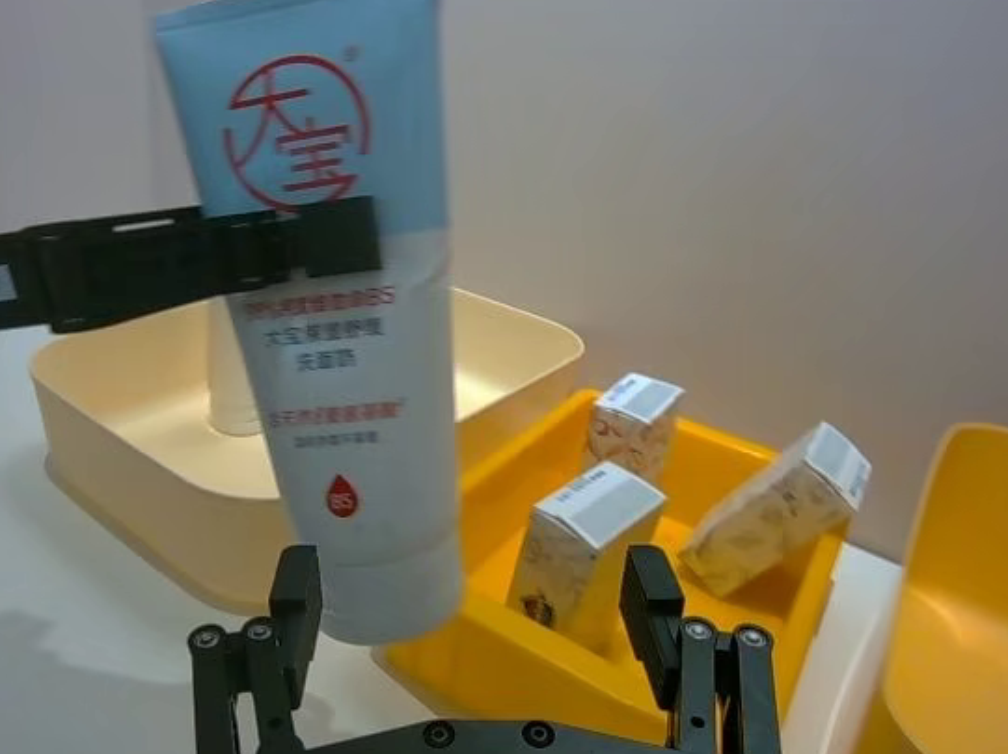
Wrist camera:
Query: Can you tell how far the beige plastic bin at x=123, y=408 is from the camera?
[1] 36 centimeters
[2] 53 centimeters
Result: 2
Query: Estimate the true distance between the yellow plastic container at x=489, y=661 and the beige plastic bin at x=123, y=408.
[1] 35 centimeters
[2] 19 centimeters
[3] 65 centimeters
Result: 1
